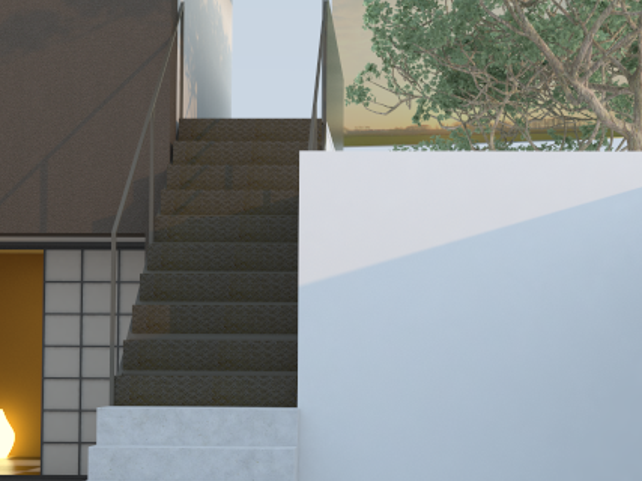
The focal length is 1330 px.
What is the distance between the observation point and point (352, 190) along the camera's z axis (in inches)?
308

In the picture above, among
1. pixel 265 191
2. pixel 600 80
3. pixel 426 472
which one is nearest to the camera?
pixel 426 472

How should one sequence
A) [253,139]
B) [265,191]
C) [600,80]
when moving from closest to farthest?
1. [265,191]
2. [253,139]
3. [600,80]

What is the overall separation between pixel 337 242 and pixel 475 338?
38.8 inches

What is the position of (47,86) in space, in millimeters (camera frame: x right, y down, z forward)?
(-2066, -1158, 10198)

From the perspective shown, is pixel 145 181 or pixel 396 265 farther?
pixel 145 181

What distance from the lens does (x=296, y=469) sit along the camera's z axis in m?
7.50

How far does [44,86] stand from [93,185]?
847 millimetres

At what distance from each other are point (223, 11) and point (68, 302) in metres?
3.80

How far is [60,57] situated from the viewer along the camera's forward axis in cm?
1021

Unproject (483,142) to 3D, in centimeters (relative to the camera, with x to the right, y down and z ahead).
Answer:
(268, -162, 2198)

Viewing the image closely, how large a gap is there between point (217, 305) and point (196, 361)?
46cm

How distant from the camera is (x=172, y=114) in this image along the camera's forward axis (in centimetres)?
1023

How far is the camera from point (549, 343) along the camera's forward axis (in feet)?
25.2

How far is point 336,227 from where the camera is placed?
7815 millimetres

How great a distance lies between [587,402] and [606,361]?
10.3 inches

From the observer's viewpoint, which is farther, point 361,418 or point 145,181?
point 145,181

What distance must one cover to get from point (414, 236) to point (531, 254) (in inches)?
27.3

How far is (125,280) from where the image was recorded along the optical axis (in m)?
10.8

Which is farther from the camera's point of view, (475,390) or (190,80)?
(190,80)

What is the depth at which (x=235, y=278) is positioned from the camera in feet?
28.7

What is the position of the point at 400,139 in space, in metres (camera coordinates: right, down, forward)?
(1.34, -1.69, 22.32)

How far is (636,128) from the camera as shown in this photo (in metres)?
9.85
